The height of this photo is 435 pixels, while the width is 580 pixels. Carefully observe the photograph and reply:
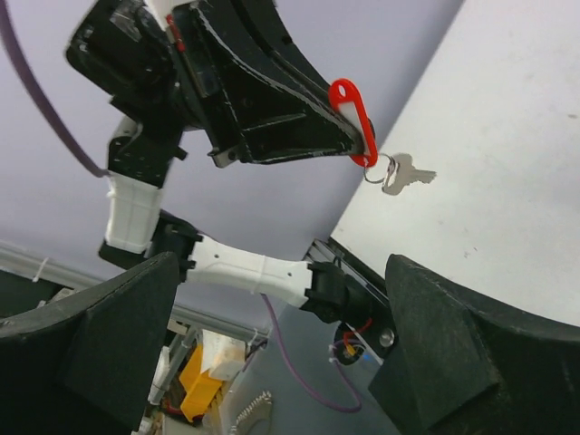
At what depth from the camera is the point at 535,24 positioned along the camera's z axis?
0.611 m

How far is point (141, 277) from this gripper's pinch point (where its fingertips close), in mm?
57

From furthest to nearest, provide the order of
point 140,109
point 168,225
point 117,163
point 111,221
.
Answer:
point 168,225 → point 111,221 → point 117,163 → point 140,109

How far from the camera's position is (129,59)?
0.840ft

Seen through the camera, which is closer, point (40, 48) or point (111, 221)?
point (111, 221)

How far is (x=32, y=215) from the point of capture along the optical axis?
2.284ft

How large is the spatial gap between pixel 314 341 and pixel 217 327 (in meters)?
0.262

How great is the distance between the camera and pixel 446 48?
0.802m

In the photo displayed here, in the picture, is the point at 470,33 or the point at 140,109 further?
the point at 470,33

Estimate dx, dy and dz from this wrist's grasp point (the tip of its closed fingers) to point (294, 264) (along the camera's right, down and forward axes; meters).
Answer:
(0.013, 0.061, 0.445)

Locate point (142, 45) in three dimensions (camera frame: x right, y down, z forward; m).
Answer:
(-0.105, -0.123, 0.255)

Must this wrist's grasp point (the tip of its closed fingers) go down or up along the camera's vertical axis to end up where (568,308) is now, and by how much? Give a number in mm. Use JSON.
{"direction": "down", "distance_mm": 85}

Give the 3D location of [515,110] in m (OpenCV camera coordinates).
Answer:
(0.368, -0.172, 0.571)

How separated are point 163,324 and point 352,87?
0.133m

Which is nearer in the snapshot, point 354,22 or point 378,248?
point 378,248

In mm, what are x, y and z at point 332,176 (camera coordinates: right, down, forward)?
(110, -100, 889)

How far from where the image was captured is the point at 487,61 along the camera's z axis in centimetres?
67.2

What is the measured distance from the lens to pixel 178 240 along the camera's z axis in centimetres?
54.0

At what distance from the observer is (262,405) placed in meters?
0.808

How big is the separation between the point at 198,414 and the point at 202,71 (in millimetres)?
1075

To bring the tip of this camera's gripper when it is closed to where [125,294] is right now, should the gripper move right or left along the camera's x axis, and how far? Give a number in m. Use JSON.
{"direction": "left", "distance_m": 0.042}

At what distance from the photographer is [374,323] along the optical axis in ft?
2.058

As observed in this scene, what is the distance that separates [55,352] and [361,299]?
603 mm

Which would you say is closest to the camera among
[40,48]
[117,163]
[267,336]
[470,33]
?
[117,163]

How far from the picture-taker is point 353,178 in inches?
35.76

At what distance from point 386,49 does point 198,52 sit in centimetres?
75.9

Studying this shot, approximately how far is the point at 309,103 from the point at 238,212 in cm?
66.4
